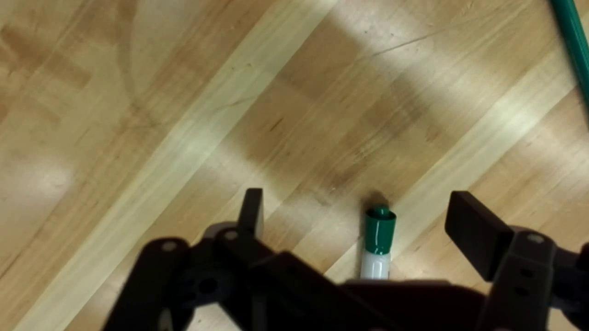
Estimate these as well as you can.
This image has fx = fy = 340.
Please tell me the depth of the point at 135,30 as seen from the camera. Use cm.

Somewhere near 19 centimeters.

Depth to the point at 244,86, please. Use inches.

The camera is 8 inches from the point at 244,86.

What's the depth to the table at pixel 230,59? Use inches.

8 inches from the camera.

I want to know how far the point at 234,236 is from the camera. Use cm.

It's about 11 centimeters away.

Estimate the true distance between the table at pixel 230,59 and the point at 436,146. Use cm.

Looks like 13 centimeters.

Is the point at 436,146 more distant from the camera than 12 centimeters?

yep

